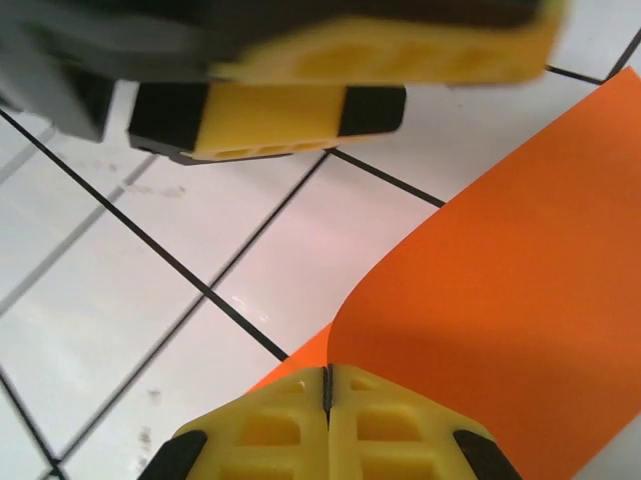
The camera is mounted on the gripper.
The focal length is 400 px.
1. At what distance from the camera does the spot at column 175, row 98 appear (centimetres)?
9.7 cm
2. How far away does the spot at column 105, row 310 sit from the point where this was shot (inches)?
8.2 in
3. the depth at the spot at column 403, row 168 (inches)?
8.0 in
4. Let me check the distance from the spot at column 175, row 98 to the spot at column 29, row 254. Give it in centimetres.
20.5 cm
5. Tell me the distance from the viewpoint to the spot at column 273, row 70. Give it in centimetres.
4.8 cm
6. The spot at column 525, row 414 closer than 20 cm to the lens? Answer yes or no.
Yes
